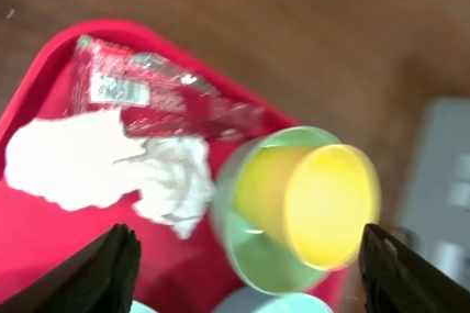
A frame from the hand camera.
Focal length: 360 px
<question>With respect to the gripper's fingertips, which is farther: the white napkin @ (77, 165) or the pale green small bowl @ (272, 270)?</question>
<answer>the pale green small bowl</answer>
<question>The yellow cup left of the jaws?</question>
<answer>no</answer>
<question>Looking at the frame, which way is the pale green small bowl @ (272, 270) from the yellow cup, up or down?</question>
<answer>down</answer>
